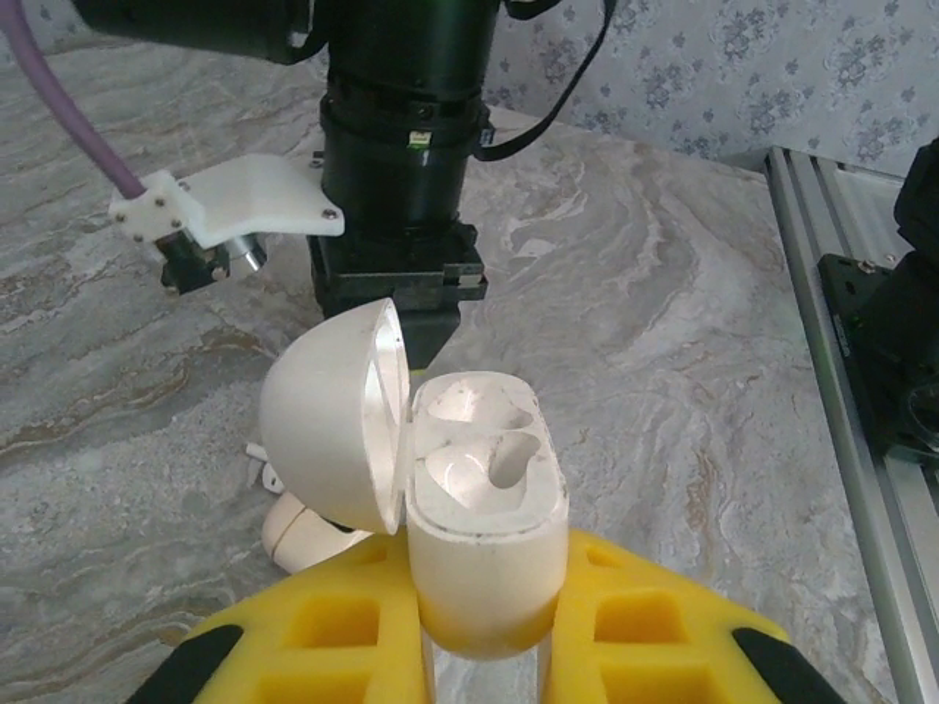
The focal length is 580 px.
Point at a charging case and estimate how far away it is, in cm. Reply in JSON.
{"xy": [481, 546], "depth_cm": 6.2}
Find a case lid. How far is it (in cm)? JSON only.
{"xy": [335, 418], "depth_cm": 6.3}
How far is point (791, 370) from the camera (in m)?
0.38
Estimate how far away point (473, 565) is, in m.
0.06
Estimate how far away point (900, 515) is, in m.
0.31
